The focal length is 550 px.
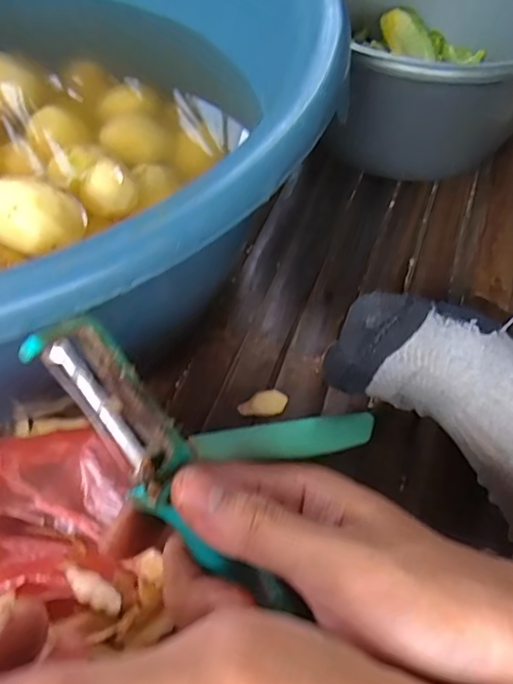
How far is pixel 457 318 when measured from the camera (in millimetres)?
266

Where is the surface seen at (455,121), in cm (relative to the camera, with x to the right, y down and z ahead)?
(14.2, -15.7, 38.3)

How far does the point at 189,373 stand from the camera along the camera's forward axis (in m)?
0.364

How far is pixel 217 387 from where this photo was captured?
14.08 inches

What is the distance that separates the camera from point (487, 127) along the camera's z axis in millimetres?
396

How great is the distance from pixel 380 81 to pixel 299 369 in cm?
19.4

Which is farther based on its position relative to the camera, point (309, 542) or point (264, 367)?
point (264, 367)

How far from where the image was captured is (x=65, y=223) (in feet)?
0.947

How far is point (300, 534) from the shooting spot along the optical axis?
0.537 ft

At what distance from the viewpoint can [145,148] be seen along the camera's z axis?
0.357m

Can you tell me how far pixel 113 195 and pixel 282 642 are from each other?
253 mm

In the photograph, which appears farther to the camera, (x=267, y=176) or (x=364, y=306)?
(x=364, y=306)

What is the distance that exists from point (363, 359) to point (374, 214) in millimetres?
209

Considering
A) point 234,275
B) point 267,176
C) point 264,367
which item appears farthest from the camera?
point 234,275

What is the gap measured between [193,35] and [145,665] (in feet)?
1.290

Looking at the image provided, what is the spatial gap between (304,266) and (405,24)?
0.872ft

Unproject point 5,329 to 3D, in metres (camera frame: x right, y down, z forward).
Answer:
(-0.074, -0.004, 0.170)

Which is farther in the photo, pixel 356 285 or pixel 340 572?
pixel 356 285

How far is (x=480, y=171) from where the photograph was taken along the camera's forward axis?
0.445 metres

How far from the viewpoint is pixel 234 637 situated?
0.391ft

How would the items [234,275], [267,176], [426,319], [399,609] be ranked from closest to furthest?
[399,609] < [267,176] < [426,319] < [234,275]

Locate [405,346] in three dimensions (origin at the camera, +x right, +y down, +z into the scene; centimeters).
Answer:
(7.4, 0.2, 26.8)

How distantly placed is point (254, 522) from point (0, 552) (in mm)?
118
